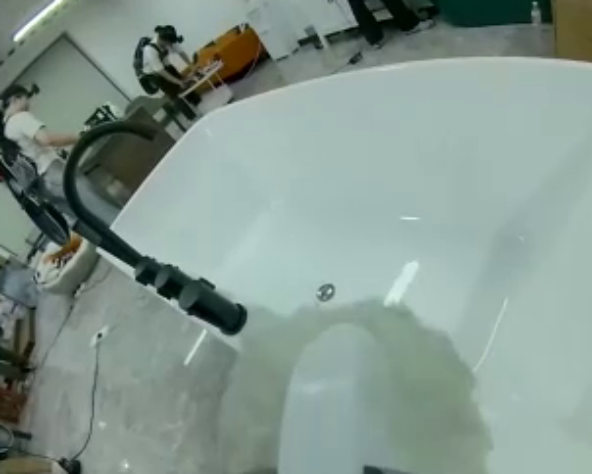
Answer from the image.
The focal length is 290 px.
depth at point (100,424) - 1.3 m
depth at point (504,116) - 0.6 m
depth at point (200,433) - 1.0 m
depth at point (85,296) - 2.5 m
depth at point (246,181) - 1.4 m
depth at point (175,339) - 1.4 m
